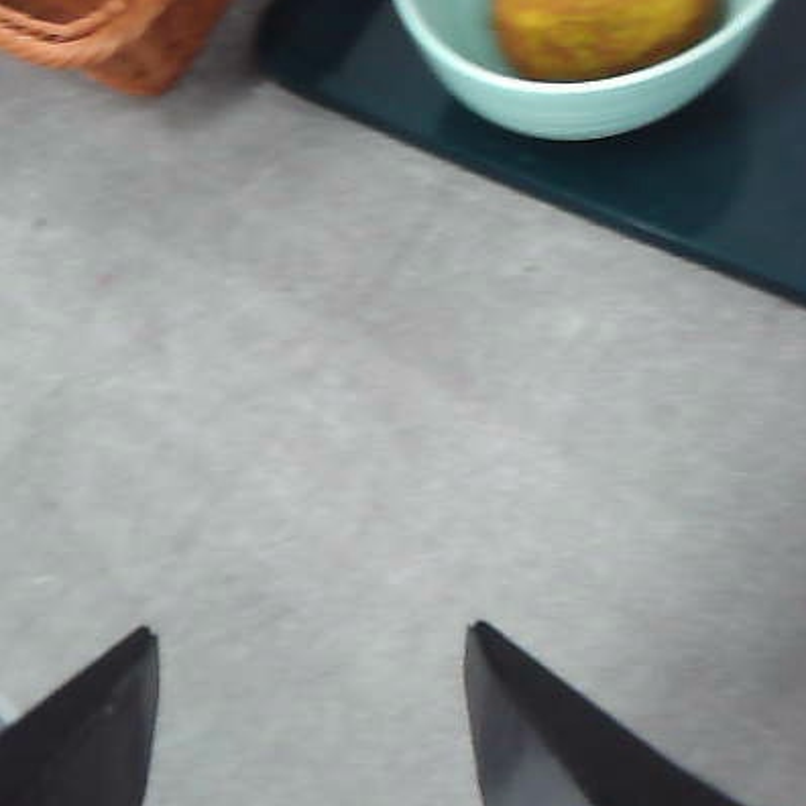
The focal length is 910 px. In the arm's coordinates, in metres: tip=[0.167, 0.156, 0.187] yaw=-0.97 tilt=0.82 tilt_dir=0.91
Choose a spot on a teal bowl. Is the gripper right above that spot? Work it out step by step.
Teal bowl: pixel (566, 110)
Going straight down, the gripper lands at: (482, 748)
Error right in the picture ≈ 0.045 m
Error up in the picture ≈ 0.177 m
Picture right, in the arm's axes = (cos(yaw), sin(yaw)) = (cos(-0.97), sin(-0.97)) = (0.565, -0.825)
Picture up, in the arm's axes = (-sin(yaw), cos(yaw)) = (0.825, 0.565)
Move = error right * picture right + error up * picture up = 0.045 * (0.565, -0.825) + 0.177 * (0.825, 0.565) = (0.171, 0.063) m
Goal = tip + move = (0.167, 0.156) + (0.171, 0.063) = (0.338, 0.219) m
Distance to move = sqrt(0.171^2 + 0.063^2) = 0.182 m
Lined up (within 0.02 m)? 0.182 >= 0.02, so no
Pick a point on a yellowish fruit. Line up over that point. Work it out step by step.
Yellowish fruit: pixel (605, 5)
Going straight down, the gripper lands at: (482, 748)
Error right in the picture ≈ 0.060 m
Error up in the picture ≈ 0.213 m
Picture right, in the arm's axes = (cos(yaw), sin(yaw)) = (cos(-0.97), sin(-0.97)) = (0.565, -0.825)
Picture up, in the arm's axes = (-sin(yaw), cos(yaw)) = (0.825, 0.565)
Move = error right * picture right + error up * picture up = 0.060 * (0.565, -0.825) + 0.213 * (0.825, 0.565) = (0.210, 0.071) m
Goal = tip + move = (0.167, 0.156) + (0.210, 0.071) = (0.377, 0.227) m
Distance to move = sqrt(0.210^2 + 0.071^2) = 0.222 m
Lined up before the move (within 0.02 m)? 0.222 >= 0.02, so no
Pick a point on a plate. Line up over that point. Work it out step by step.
Plate: pixel (802, 174)
Going straight down, the gripper lands at: (482, 748)
Error right in the picture ≈ 0.115 m
Error up in the picture ≈ 0.173 m
Picture right, in the arm's axes = (cos(yaw), sin(yaw)) = (cos(-0.97), sin(-0.97)) = (0.565, -0.825)
Picture up, in the arm's axes = (-sin(yaw), cos(yaw)) = (0.825, 0.565)
Move = error right * picture right + error up * picture up = 0.115 * (0.565, -0.825) + 0.173 * (0.825, 0.565) = (0.208, 0.003) m
Goal = tip + move = (0.167, 0.156) + (0.208, 0.003) = (0.375, 0.159) m
Distance to move = sqrt(0.208^2 + 0.003^2) = 0.208 m
Lined up before the move (within 0.02 m)? 0.208 >= 0.02, so no
